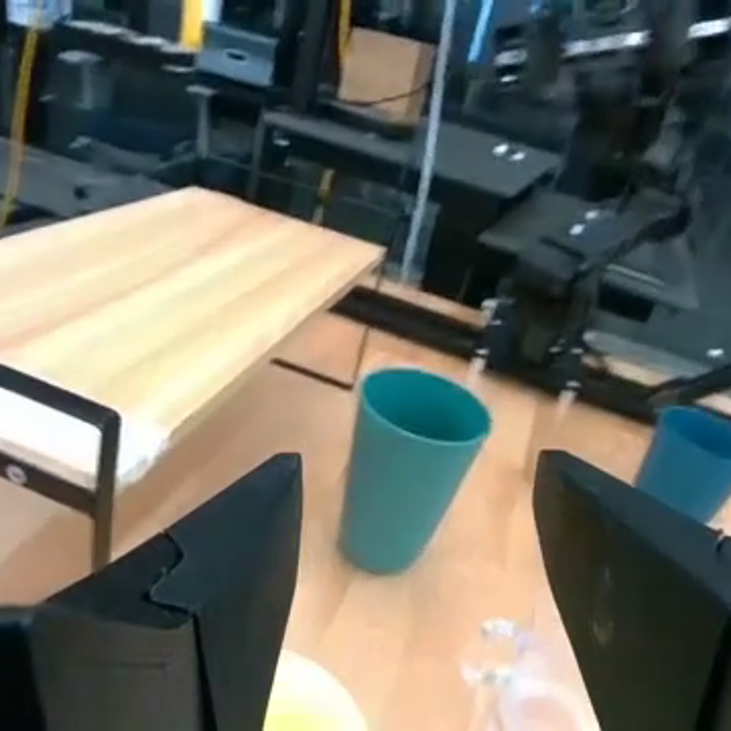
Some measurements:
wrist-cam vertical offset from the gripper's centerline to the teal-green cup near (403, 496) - Down 150 mm
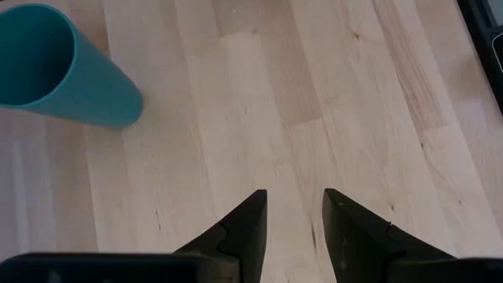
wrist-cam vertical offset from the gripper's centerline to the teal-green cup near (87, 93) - Up 26 mm
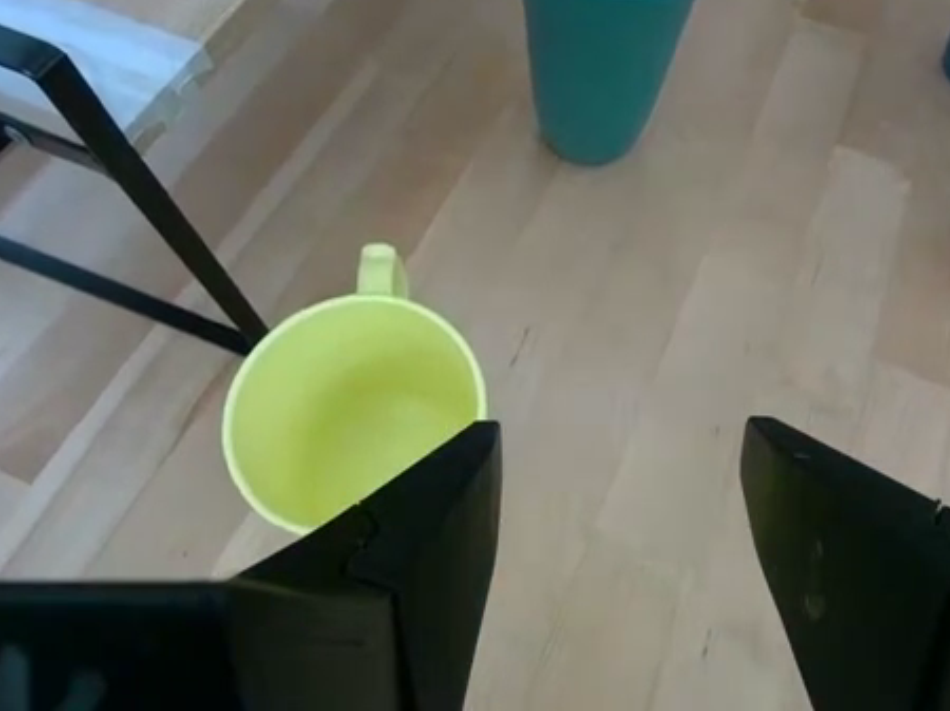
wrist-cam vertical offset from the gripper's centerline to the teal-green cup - Up 89 mm
